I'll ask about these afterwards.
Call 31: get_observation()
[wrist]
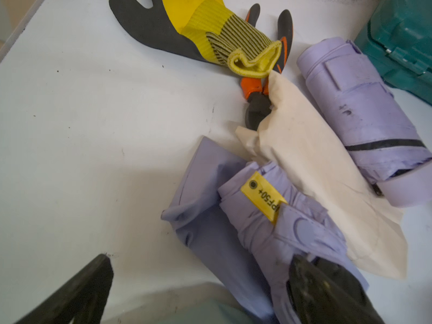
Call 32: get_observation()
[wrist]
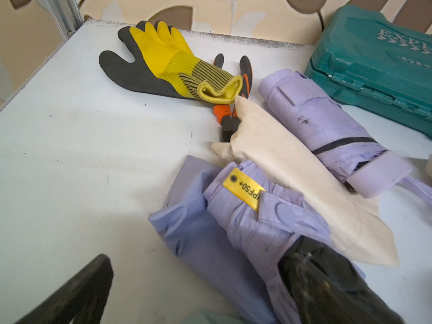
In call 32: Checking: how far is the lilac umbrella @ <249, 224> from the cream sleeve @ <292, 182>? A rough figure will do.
about 6 cm
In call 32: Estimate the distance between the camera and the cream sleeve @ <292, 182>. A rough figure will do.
about 15 cm
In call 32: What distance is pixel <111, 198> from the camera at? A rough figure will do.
about 15 cm
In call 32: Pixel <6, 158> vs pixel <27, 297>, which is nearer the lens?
pixel <27, 297>
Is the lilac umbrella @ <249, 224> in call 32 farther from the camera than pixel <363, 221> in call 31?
no
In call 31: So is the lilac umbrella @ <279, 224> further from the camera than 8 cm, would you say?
yes
